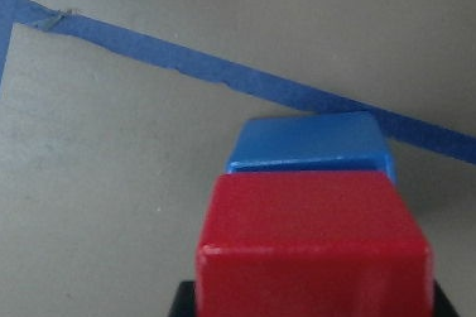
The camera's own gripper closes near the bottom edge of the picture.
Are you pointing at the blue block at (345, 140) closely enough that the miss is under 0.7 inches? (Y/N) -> N
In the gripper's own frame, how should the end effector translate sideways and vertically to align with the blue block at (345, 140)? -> 14 millimeters right, then 42 millimeters up
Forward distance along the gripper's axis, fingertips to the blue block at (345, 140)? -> about 27 millimeters
